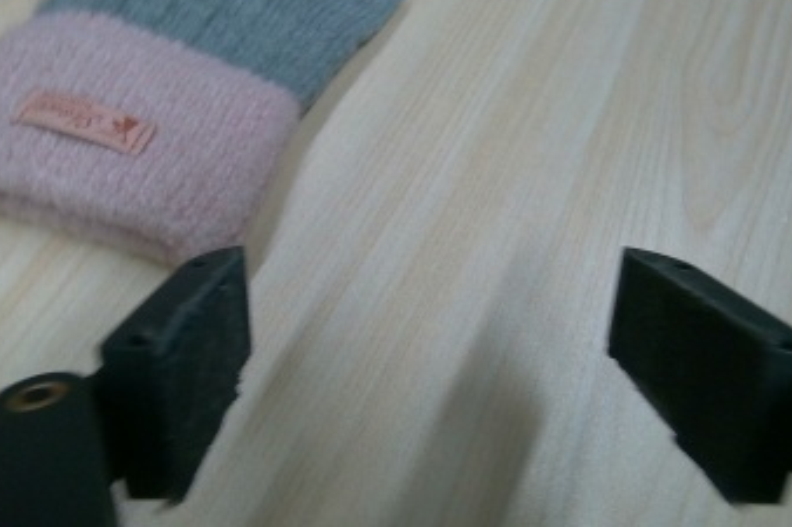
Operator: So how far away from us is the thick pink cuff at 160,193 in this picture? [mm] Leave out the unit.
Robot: 122
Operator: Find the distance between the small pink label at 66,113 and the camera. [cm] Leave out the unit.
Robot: 12.6
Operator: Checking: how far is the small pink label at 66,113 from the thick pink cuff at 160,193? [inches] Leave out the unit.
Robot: 1.3
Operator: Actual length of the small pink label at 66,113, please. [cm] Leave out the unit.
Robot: 3.2
